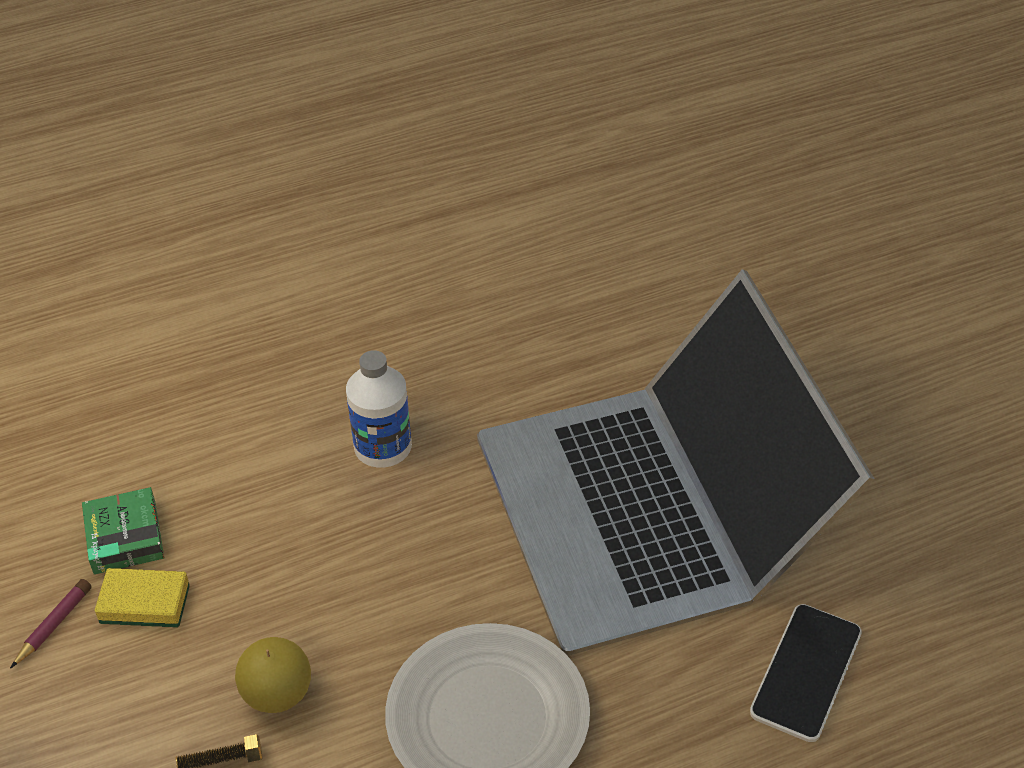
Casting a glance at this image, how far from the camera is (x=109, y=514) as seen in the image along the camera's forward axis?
1.696 meters

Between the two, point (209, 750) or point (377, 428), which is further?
point (377, 428)

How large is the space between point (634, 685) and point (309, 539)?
0.400 m

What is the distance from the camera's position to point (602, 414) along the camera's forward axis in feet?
5.929

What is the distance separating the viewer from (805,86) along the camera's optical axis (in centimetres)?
225.5

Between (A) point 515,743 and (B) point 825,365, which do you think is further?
(B) point 825,365

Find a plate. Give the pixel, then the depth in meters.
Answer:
(487, 702), 1.555 meters

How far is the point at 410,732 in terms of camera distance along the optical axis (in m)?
1.525

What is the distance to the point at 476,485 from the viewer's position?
1.752m

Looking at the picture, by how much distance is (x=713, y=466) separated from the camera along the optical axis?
1.713 m

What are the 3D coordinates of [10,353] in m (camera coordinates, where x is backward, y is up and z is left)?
(-1.906, 0.038, 0.625)

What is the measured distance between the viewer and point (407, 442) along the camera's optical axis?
1770mm

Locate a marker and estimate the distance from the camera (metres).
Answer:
(53, 620), 1.619 metres

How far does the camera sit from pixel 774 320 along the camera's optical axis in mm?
1680

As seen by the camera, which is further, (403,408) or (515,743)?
(403,408)

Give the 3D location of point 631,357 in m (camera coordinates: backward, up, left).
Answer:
(-1.886, 0.033, -0.147)

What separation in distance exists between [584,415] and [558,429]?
0.038m

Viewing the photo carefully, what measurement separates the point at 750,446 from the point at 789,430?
5.8cm

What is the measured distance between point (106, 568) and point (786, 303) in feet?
2.929
